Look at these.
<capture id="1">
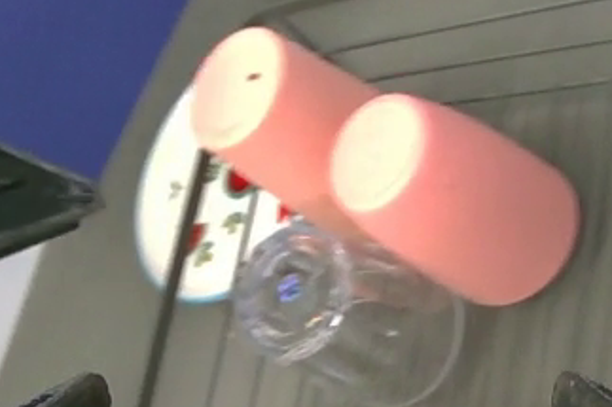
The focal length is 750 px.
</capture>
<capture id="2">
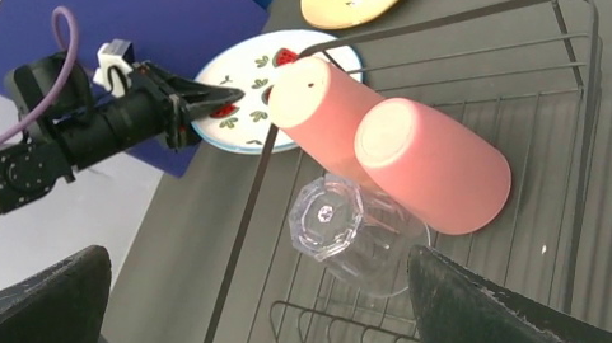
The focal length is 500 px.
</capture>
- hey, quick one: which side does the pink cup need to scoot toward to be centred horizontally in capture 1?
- left
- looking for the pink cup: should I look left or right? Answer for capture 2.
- right
